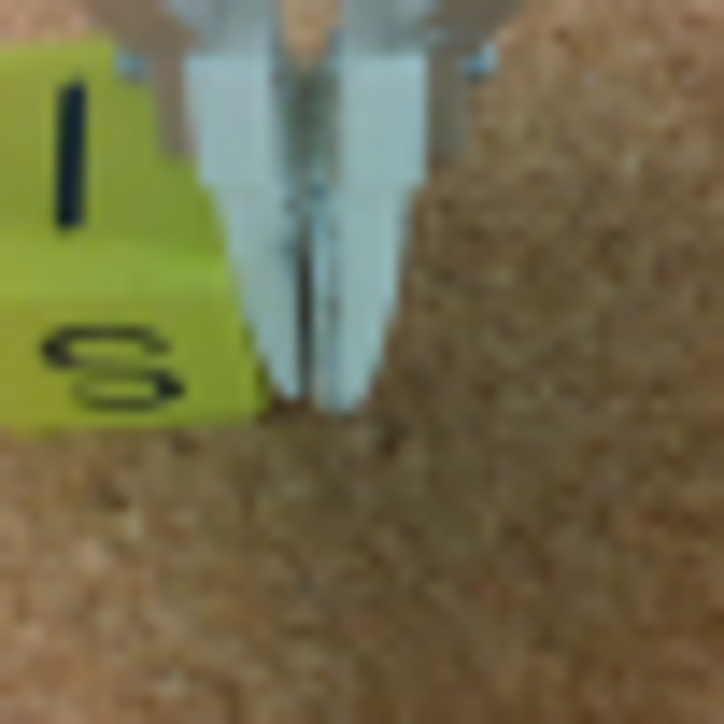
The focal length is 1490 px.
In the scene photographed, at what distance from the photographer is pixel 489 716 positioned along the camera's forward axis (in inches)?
6.74

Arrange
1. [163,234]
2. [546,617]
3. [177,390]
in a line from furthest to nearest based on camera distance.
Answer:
[177,390], [163,234], [546,617]

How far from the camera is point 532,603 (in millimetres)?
177

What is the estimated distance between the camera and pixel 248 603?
0.18 m

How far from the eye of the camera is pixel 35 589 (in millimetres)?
180

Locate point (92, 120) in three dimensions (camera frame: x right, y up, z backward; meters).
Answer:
(-0.044, 0.040, -0.244)

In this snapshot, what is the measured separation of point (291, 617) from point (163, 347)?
88mm

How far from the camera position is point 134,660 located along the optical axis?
0.578 ft

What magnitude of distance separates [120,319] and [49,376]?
0.091 ft

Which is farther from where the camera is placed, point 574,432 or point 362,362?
point 362,362

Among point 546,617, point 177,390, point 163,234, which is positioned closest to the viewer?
point 546,617

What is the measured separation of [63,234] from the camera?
0.24m

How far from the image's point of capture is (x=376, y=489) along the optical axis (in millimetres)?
184

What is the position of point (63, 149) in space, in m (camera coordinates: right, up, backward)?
(-0.049, 0.035, -0.243)

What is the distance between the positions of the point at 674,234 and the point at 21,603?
0.312 feet

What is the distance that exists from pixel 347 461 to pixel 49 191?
0.08 metres

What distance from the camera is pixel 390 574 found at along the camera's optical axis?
0.18m

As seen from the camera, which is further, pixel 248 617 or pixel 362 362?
pixel 362 362

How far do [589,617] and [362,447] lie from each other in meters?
0.03

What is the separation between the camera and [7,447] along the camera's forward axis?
0.619 feet

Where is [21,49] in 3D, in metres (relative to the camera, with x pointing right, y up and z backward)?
(-0.057, 0.052, -0.248)

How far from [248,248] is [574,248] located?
5.2 centimetres
